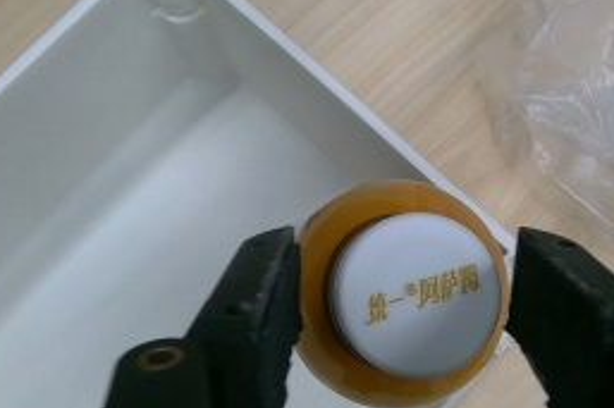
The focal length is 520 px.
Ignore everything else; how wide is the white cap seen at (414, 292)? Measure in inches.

1.0in

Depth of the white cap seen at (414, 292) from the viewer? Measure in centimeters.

7.7cm

